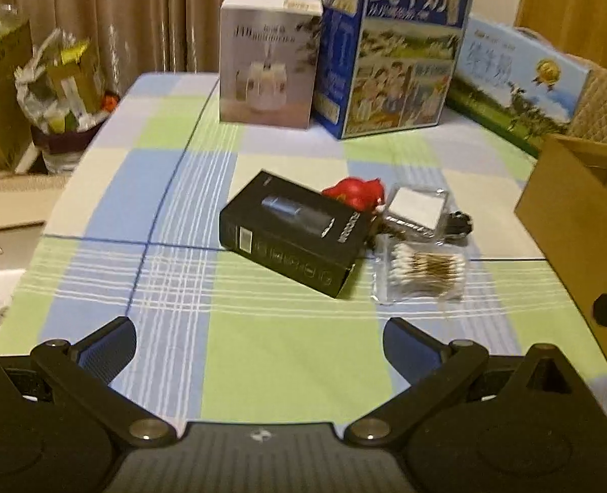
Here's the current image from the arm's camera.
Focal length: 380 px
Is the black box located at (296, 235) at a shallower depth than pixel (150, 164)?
Yes
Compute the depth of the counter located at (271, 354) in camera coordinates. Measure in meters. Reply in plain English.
The counter located at (271, 354) lies at roughly 0.290 m from the camera.
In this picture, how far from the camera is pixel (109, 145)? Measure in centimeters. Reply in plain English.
In camera coordinates, pixel (109, 145) has a depth of 45.5 cm.
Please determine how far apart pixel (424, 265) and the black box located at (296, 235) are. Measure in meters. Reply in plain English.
A string stretched from pixel (424, 265) to the black box located at (296, 235) would measure 0.123 m.
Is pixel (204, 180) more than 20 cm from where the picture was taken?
Yes
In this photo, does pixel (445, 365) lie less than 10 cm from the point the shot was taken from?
Yes
